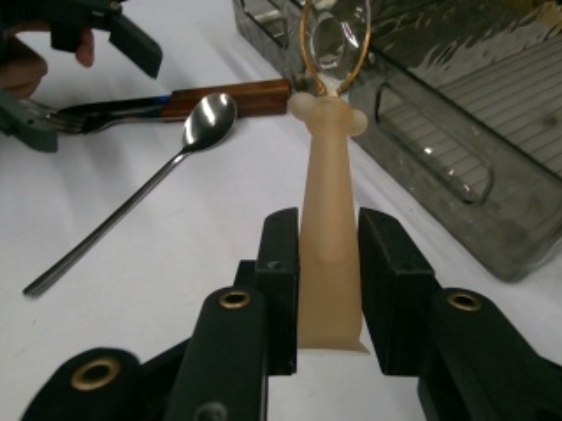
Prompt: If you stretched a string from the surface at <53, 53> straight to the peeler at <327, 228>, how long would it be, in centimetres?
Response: roughly 41.5 cm

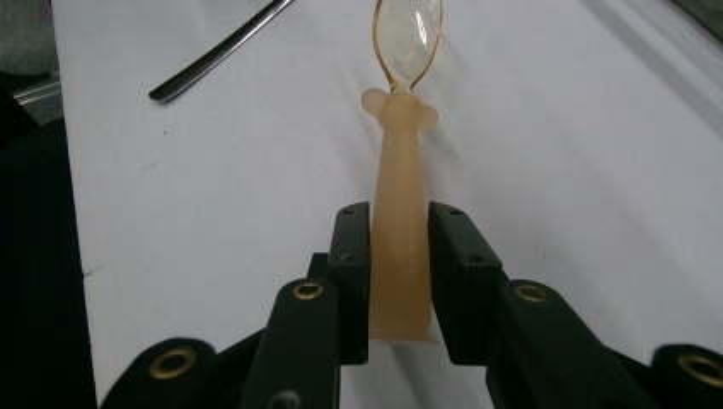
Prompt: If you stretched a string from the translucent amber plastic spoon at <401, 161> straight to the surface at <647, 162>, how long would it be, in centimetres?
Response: roughly 10.1 cm

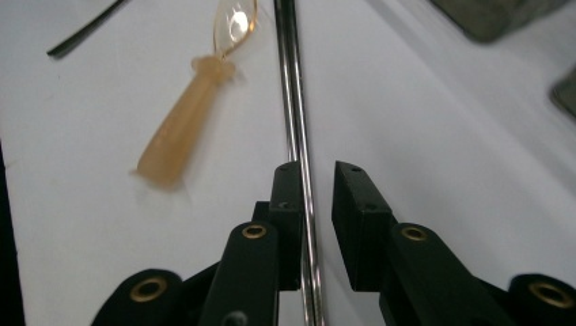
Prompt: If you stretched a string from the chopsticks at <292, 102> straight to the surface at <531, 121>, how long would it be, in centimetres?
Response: roughly 12.0 cm

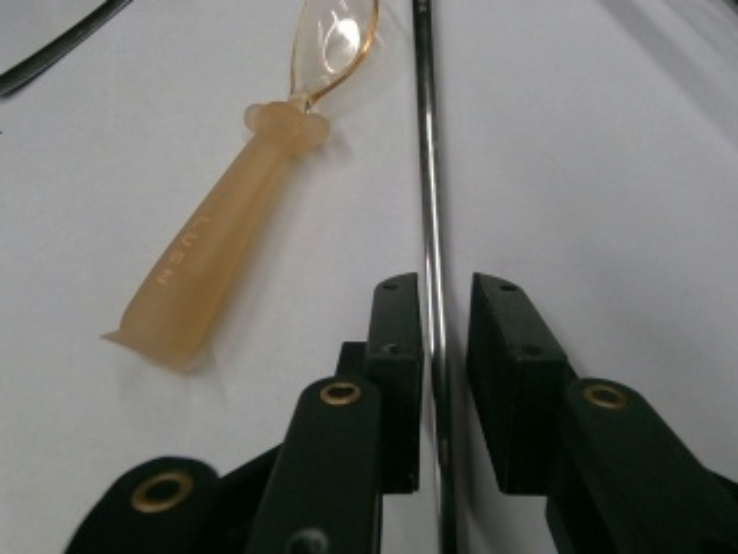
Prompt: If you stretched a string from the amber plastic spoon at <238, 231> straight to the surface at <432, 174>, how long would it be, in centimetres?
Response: roughly 5.4 cm

